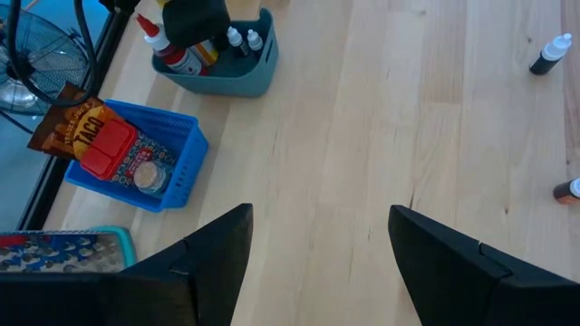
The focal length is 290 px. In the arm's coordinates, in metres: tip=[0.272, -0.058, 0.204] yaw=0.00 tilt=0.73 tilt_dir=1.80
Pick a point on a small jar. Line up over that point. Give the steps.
Small jar: at (151, 177)
Going straight down, the gripper lands at: (344, 255)
Gap right in the picture ~ -0.200 m
Gap up in the picture ~ 0.081 m
Picture right, in the arm's axes = (cos(yaw), sin(yaw)) = (cos(0.00), sin(0.00)) = (1.000, 0.000)
Picture up, in the arm's axes = (-sin(yaw), cos(yaw)) = (0.000, 1.000)
Move = gap right * picture right + gap up * picture up = -0.200 * (1.000, 0.000) + 0.081 * (0.000, 1.000) = (-0.200, 0.081) m
New position = tip + move = (0.272, -0.058) + (-0.200, 0.081) = (0.072, 0.023) m
Distance to move = sqrt((-0.200)**2 + 0.081**2) = 0.216 m
Already lined up (within 0.02 m)? 0.216 >= 0.02, so no
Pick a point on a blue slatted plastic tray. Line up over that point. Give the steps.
Blue slatted plastic tray: at (169, 127)
Going straight down, the gripper lands at: (344, 255)
Gap right in the picture ~ -0.208 m
Gap up in the picture ~ 0.158 m
Picture right, in the arm's axes = (cos(yaw), sin(yaw)) = (cos(0.00), sin(0.00)) = (1.000, 0.000)
Picture up, in the arm's axes = (-sin(yaw), cos(yaw)) = (0.000, 1.000)
Move = gap right * picture right + gap up * picture up = -0.208 * (1.000, 0.000) + 0.158 * (0.000, 1.000) = (-0.208, 0.158) m
New position = tip + move = (0.272, -0.058) + (-0.208, 0.158) = (0.064, 0.100) m
Distance to move = sqrt((-0.208)**2 + 0.158**2) = 0.261 m
Already lined up (within 0.02 m)? 0.261 >= 0.02, so no
